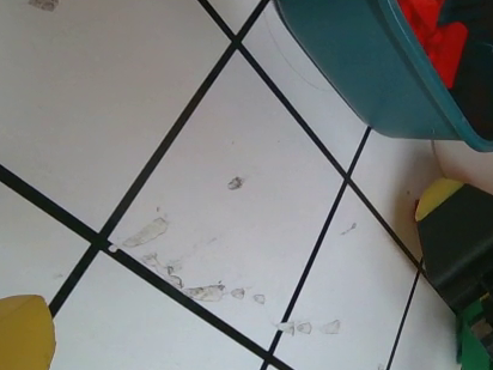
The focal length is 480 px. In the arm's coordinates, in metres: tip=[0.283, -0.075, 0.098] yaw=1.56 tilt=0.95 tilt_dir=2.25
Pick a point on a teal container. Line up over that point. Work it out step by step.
Teal container: at (352, 13)
Going straight down, the gripper lands at: (82, 267)
Offset right in the picture ≈ 0.084 m
Offset up in the picture ≈ 0.095 m
Picture right, in the arm's axes = (cos(yaw), sin(yaw)) = (cos(1.56), sin(1.56)) = (0.011, 1.000)
Picture up, in the arm's axes = (-sin(yaw), cos(yaw)) = (-1.000, 0.011)
Move = offset right * picture right + offset up * picture up = 0.084 * (0.011, 1.000) + 0.095 * (-1.000, 0.011) = (-0.094, 0.085) m
New position = tip + move = (0.283, -0.075) + (-0.094, 0.085) = (0.189, 0.010) m
Distance to move = sqrt((-0.094)^2 + 0.085^2) = 0.127 m
Lined up already (within 0.02 m)? 0.127 >= 0.02, so no
